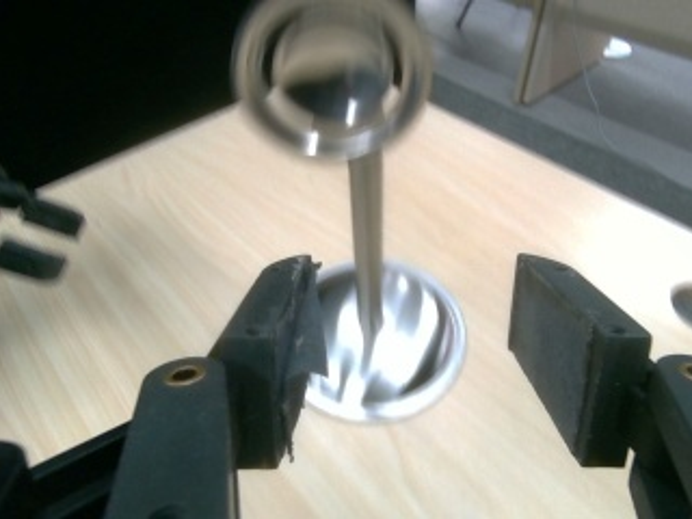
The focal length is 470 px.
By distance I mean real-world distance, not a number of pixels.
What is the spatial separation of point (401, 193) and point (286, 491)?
297 mm

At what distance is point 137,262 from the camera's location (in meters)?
0.437

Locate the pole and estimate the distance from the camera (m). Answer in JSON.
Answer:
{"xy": [366, 236], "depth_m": 0.284}

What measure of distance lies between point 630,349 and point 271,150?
20.25 inches

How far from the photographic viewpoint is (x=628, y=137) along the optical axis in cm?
169.1

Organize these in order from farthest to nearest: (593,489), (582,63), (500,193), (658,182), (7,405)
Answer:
(582,63) > (658,182) > (500,193) > (7,405) > (593,489)

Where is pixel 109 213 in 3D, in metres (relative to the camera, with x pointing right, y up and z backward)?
(-0.238, 0.047, -0.486)

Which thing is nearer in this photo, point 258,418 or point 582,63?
point 258,418

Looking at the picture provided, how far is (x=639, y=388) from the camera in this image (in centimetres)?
6.8

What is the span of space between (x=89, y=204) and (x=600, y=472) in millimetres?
510

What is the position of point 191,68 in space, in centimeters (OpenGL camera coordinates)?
(-35.4, 44.2, -109.9)

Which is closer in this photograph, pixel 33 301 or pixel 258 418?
pixel 258 418

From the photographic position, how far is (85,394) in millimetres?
351

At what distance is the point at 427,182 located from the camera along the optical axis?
0.490 meters

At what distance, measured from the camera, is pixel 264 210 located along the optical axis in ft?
1.559

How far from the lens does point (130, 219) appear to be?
47.8 centimetres

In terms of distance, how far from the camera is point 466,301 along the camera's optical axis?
1.260 feet

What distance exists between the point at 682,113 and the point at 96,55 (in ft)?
6.633
